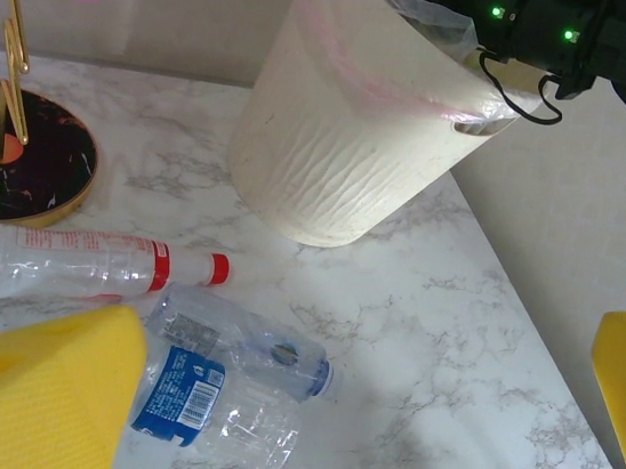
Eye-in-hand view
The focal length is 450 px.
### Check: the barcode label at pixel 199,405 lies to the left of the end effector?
yes

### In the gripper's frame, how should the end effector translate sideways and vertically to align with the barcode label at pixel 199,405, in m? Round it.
left by 0.12 m, down by 0.22 m

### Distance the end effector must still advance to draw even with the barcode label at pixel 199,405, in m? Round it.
about 0.14 m

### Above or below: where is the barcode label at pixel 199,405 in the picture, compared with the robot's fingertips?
below

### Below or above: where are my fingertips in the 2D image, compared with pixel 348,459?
above

